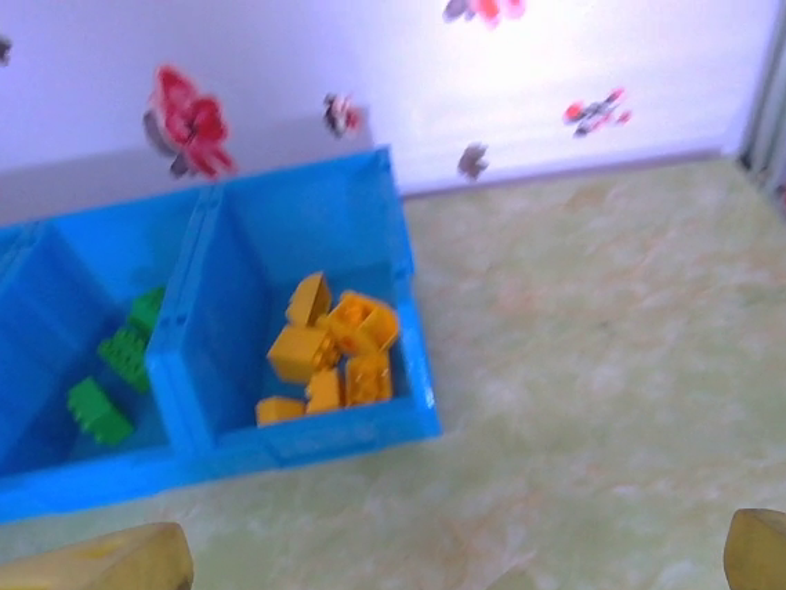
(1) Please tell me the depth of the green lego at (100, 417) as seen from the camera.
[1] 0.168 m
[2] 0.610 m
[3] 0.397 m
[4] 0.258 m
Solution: [3] 0.397 m
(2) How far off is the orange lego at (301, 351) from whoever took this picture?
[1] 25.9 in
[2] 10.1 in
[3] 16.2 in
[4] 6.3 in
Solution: [3] 16.2 in
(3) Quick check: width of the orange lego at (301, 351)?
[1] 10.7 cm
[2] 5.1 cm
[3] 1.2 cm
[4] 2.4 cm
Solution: [2] 5.1 cm
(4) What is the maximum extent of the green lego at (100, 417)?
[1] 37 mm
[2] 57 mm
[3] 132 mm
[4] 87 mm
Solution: [2] 57 mm
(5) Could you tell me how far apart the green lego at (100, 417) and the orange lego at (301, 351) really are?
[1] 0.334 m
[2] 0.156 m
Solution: [2] 0.156 m
